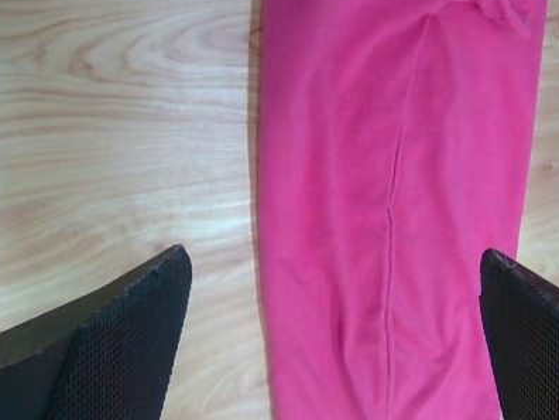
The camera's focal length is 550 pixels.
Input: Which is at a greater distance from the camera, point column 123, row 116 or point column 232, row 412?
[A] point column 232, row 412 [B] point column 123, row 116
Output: [A]
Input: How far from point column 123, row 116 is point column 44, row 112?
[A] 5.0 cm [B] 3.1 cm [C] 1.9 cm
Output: [B]
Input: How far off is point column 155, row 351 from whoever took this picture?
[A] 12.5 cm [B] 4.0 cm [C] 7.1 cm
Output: [A]
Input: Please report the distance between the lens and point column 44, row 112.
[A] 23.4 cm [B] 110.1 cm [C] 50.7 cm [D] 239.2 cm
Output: [A]
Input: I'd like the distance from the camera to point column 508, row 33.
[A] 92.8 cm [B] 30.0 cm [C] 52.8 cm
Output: [B]
